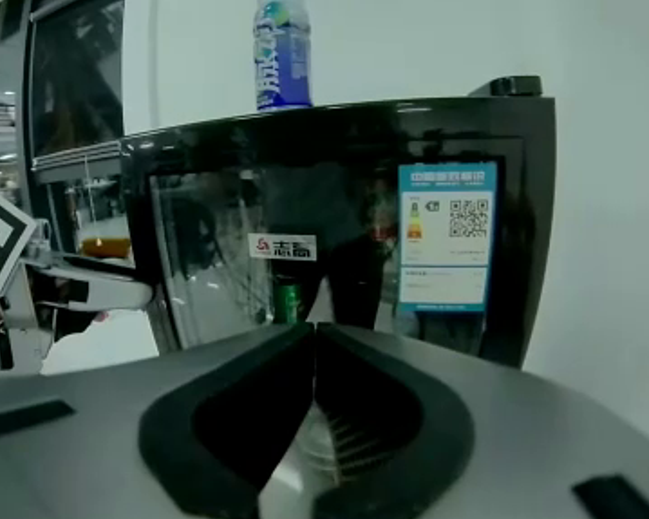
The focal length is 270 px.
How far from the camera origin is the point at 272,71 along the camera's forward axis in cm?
24.8

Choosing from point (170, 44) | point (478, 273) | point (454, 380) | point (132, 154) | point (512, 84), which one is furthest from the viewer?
point (170, 44)

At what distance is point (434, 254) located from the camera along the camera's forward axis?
0.19 meters

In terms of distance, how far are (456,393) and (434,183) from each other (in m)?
0.14

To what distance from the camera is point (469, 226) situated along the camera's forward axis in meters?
0.18

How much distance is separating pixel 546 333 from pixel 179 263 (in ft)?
2.55

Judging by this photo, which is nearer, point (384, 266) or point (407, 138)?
point (407, 138)

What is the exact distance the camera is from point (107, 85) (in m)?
0.80

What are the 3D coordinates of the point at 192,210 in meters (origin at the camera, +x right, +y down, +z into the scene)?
(-0.119, -0.040, 0.228)

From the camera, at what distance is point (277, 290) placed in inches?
9.11

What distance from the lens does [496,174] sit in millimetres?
162

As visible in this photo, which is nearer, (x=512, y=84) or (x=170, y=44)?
(x=512, y=84)

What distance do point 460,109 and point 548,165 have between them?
0.07 meters

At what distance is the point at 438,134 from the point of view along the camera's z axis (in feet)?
0.53

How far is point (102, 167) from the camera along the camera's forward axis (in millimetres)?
878

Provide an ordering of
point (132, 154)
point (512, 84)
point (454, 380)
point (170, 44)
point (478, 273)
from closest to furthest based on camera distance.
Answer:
point (454, 380), point (512, 84), point (478, 273), point (132, 154), point (170, 44)

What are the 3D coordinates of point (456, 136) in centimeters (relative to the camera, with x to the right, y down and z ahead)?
(8.9, -7.8, 15.9)

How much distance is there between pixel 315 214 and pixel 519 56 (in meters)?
0.67

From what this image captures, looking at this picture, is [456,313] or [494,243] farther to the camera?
[456,313]

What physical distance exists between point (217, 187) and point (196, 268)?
8.6 cm

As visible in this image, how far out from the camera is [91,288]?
0.20 m

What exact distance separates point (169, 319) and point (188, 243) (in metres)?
0.10

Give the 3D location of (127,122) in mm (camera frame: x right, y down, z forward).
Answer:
(-537, -343, 571)
